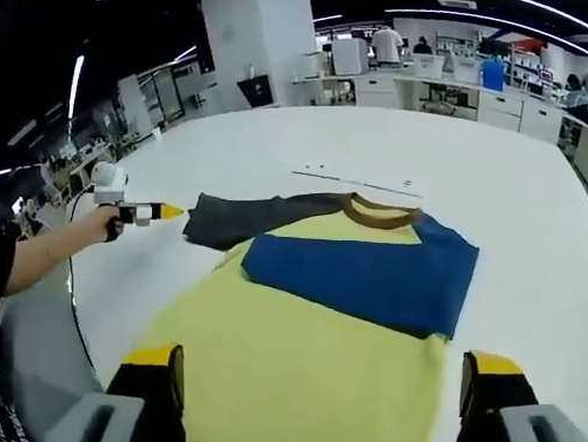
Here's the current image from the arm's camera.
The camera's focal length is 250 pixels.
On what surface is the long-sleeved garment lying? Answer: On a white table
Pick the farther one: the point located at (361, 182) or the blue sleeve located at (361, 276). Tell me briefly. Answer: Looks like the point located at (361, 182).
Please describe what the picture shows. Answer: A multicoloured long-sleeved shirt is spread out in front of a gripper in a workshop-like room, while a person's hand holds a yellow-tipped device at the left.
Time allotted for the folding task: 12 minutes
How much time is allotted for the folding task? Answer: 12 minutes
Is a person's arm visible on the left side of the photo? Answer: Yes, a person's arm is visible on the left side.
